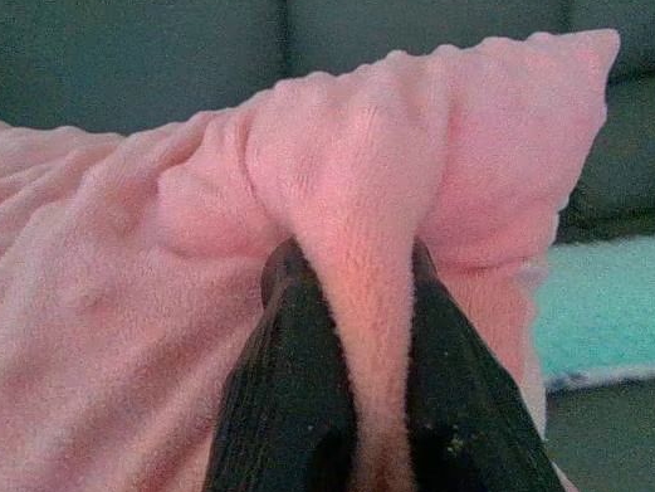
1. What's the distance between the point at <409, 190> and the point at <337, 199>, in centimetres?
1.4 cm
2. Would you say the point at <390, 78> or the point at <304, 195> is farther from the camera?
the point at <390, 78>
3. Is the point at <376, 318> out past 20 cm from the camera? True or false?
false
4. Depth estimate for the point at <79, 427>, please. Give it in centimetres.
8.0 cm
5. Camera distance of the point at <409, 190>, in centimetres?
8.7 cm
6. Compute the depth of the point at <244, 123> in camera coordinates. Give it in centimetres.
12.0 cm
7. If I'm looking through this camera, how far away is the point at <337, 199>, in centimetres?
8.0 cm
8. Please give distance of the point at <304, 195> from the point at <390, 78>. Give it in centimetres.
4.5 cm
